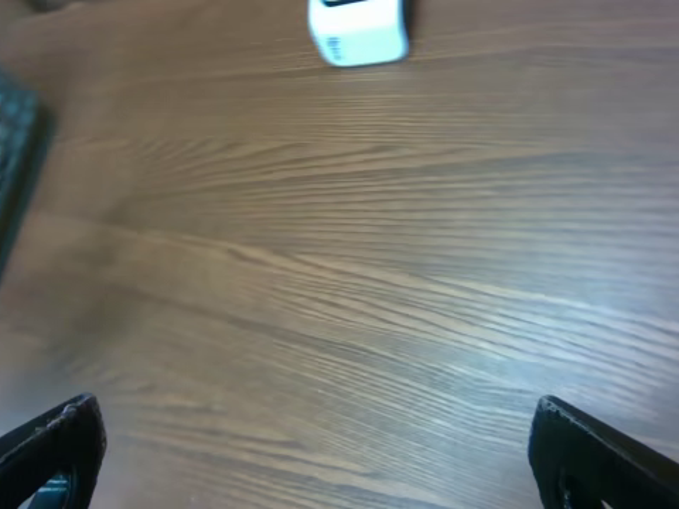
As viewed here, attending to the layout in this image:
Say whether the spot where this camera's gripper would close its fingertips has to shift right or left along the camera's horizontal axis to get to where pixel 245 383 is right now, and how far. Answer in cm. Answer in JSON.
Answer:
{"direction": "left", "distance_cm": 8.4}

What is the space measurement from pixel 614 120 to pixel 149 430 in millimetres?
510

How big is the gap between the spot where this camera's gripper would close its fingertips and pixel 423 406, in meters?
0.292

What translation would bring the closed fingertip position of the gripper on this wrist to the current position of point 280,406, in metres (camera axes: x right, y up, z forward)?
(-0.048, -0.103, 0.317)

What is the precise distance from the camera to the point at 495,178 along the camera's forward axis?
396 mm

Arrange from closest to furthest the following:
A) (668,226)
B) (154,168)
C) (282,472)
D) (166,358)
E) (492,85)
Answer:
(668,226) → (282,472) → (492,85) → (166,358) → (154,168)

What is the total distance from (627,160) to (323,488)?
353 millimetres

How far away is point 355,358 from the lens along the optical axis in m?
0.397

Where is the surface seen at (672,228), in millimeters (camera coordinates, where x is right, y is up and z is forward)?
(236, 18, 336)

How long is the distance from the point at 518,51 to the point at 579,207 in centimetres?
16.0

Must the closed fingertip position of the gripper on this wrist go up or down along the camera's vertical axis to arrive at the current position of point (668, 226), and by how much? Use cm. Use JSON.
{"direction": "up", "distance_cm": 5.4}

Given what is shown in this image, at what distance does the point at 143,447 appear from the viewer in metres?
0.457

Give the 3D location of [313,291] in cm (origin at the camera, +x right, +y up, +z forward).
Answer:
(-2.5, -3.5, 43.2)

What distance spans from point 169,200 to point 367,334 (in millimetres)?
302

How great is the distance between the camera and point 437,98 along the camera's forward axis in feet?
1.443

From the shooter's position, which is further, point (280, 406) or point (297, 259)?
point (297, 259)

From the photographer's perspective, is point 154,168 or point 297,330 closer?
point 297,330

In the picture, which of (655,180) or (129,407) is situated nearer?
(655,180)

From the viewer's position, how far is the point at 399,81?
1.515ft

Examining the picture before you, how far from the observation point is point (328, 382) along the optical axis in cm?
40.1

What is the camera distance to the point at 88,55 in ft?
2.335

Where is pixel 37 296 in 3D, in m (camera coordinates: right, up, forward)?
(-0.406, -0.056, 0.591)

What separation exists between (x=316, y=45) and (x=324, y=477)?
0.446 m

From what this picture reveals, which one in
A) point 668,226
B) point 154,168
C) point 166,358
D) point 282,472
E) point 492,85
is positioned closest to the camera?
point 668,226

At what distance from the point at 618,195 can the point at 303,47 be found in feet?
1.192

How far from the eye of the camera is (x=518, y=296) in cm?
36.2

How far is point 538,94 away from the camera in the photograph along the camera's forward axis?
403mm
